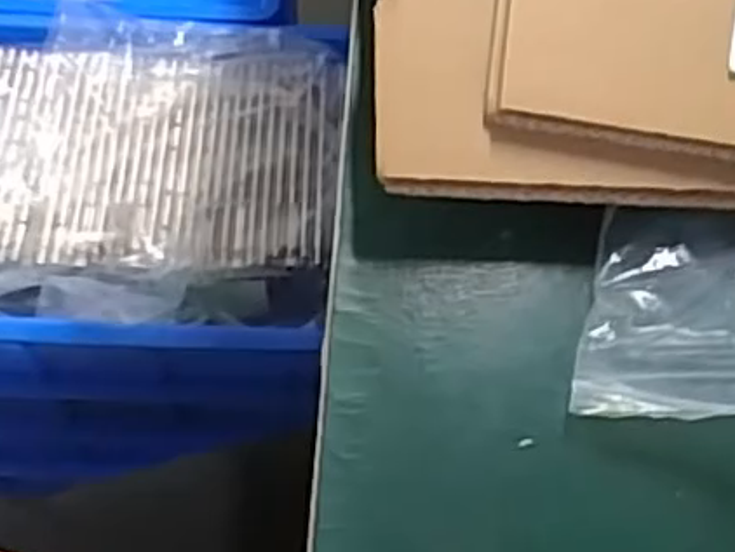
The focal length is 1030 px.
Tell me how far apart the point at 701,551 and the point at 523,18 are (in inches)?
8.58

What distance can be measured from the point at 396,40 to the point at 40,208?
450 mm

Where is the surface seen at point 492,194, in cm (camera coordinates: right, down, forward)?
(4.9, -3.3, 40.9)

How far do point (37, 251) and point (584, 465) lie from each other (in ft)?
1.75

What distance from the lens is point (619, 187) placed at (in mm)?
405

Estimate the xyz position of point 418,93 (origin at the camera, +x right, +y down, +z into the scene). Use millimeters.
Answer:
(21, -75, 415)

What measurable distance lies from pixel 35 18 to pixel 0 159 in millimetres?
156

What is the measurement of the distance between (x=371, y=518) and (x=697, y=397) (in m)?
0.12

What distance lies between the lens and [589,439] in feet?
1.24

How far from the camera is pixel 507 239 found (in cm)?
42.6

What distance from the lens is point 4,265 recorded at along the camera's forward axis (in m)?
0.79

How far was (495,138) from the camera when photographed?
41.2cm

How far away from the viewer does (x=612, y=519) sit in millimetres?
366

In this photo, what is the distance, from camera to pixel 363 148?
0.43 meters

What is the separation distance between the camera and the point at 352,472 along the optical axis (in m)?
0.37

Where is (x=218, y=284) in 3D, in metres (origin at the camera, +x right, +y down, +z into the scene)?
(-0.116, 0.005, 0.808)

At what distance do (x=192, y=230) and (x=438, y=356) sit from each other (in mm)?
440

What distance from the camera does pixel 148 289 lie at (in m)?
0.78
